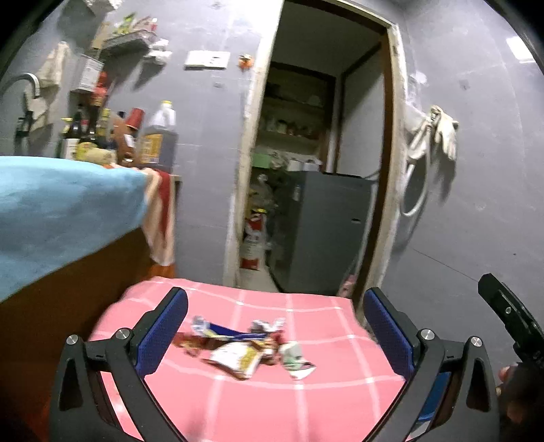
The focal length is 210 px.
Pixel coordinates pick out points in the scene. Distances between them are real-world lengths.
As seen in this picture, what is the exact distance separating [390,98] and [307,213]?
0.84m

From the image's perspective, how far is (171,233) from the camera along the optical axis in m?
0.60

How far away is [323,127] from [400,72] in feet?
4.05

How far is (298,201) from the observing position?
1236 mm

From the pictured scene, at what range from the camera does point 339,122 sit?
183.0cm

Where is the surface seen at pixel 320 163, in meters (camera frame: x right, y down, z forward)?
(0.478, -0.661, 2.007)

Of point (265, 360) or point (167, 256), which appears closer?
point (265, 360)

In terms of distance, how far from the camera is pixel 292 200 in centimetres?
132.4

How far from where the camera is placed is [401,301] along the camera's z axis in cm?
87.5

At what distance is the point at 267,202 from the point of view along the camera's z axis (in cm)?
180.1

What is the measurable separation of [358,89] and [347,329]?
6.277 ft

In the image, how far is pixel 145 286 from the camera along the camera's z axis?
14.77 inches

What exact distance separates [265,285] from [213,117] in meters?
1.22

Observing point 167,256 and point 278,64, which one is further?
point 278,64

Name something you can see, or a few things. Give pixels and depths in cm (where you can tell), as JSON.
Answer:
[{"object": "pink checked cloth", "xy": [306, 408]}, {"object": "doorway", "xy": [316, 101], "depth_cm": 189.5}, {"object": "grey cabinet", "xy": [326, 231], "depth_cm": 125.1}, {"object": "blue cloth", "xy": [51, 211]}, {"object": "faucet", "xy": [37, 86]}]

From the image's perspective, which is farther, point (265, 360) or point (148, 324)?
point (265, 360)

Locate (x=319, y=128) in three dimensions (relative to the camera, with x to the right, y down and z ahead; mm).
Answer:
(489, -1057, 1977)

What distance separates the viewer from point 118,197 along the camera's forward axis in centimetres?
28.4
